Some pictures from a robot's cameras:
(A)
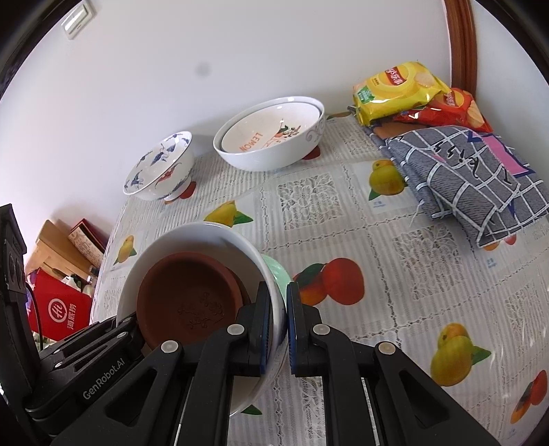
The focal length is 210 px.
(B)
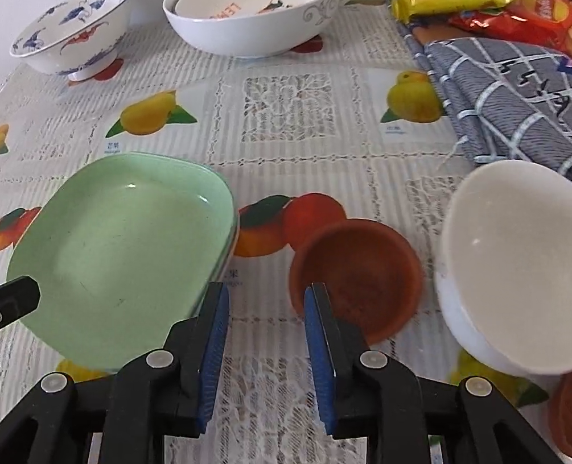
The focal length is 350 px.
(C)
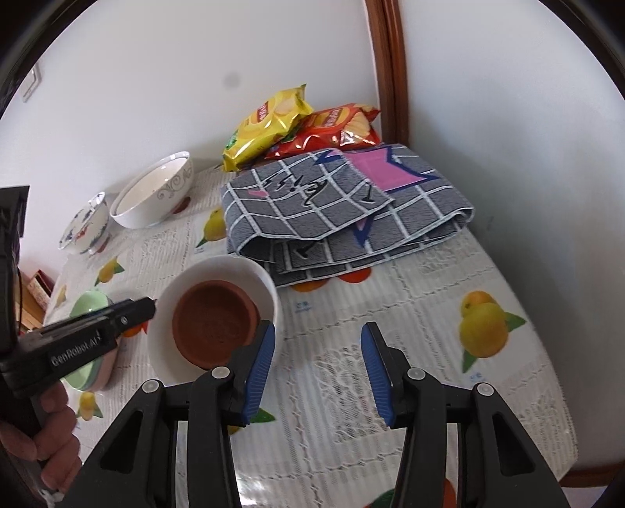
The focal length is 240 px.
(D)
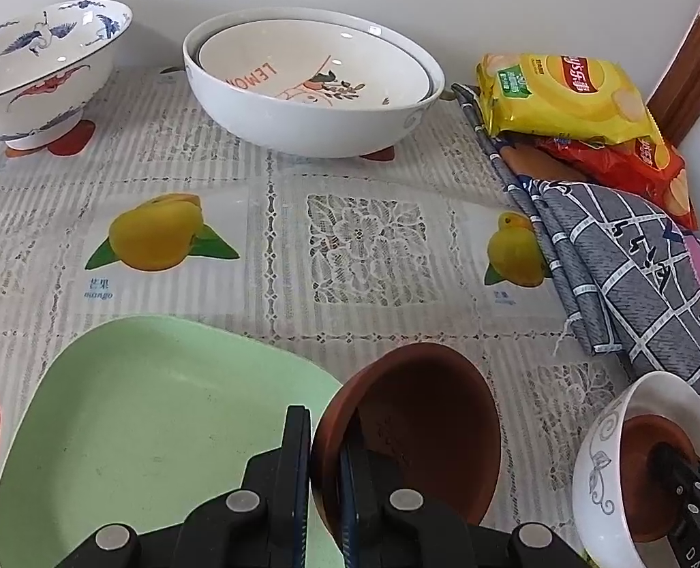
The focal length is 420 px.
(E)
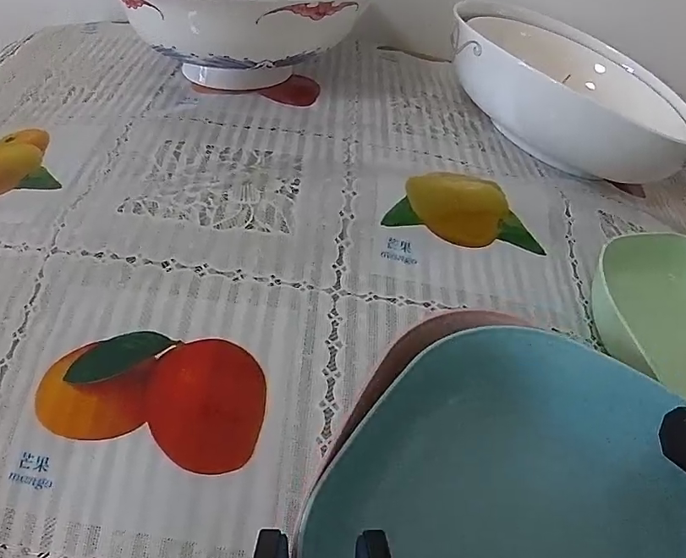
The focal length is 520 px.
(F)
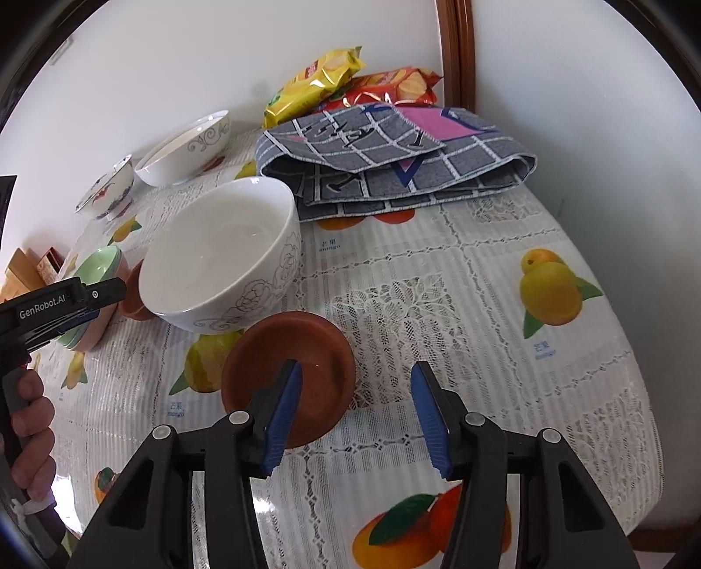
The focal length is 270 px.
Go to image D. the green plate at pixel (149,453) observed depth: 6.0 inches
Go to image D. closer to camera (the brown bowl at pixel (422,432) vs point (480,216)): The brown bowl at pixel (422,432)
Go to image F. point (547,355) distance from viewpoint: 5.3 inches
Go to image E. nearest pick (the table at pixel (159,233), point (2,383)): Point (2,383)
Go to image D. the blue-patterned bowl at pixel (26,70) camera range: 10.3 inches
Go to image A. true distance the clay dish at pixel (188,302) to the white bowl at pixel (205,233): 1.8 inches
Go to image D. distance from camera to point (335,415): 4.0 inches
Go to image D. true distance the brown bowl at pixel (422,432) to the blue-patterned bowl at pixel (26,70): 16.7 inches
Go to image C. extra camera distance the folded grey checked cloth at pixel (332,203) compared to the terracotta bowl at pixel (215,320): 3.1 inches
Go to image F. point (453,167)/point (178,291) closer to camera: Point (178,291)
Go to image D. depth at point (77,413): 5.7 inches
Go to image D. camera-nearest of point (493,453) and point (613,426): Point (493,453)
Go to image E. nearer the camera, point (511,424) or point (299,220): Point (511,424)
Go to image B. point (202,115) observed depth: 11.5 inches
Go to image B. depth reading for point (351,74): 11.9 inches
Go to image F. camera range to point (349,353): 5.0 inches
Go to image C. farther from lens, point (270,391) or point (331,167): Point (331,167)
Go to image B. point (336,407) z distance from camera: 2.8 inches
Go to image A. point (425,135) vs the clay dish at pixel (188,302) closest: The clay dish at pixel (188,302)
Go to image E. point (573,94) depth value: 10.1 inches
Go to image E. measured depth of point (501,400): 6.2 inches
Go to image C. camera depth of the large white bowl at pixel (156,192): 11.9 inches
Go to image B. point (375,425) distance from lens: 2.6 inches
